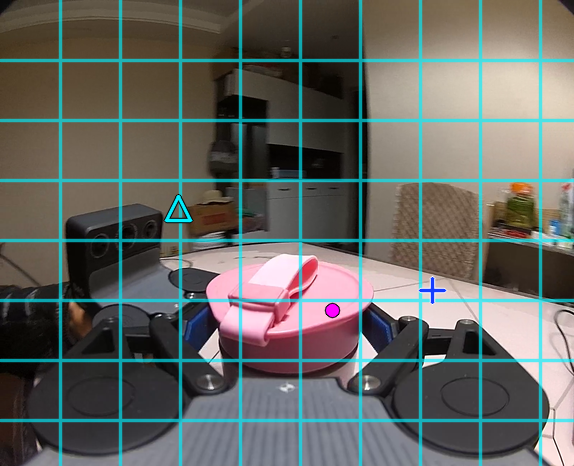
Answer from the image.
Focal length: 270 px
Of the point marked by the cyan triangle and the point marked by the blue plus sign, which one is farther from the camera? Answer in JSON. {"result": "point marked by the cyan triangle"}
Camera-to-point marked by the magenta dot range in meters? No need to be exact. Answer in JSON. {"result_m": 0.1}
